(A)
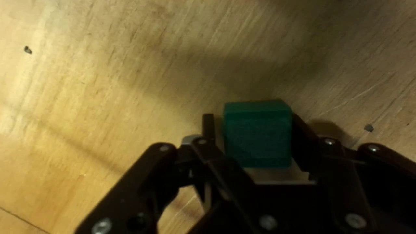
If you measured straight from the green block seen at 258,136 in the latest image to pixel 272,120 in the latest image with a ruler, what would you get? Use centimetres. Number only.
1.3
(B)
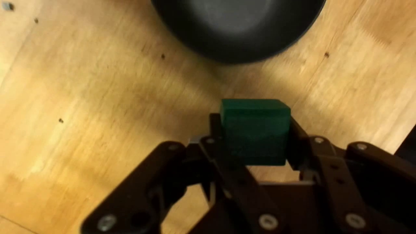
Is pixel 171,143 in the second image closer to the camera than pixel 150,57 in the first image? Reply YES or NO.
YES
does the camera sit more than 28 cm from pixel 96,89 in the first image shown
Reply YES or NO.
NO
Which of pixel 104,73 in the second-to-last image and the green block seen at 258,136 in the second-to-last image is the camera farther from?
pixel 104,73 in the second-to-last image
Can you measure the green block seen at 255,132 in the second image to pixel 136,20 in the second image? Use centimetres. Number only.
22.2
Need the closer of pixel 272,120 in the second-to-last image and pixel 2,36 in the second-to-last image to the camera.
pixel 272,120 in the second-to-last image
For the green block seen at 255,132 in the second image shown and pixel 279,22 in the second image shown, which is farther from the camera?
pixel 279,22 in the second image shown
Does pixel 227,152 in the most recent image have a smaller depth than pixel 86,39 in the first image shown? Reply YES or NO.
YES
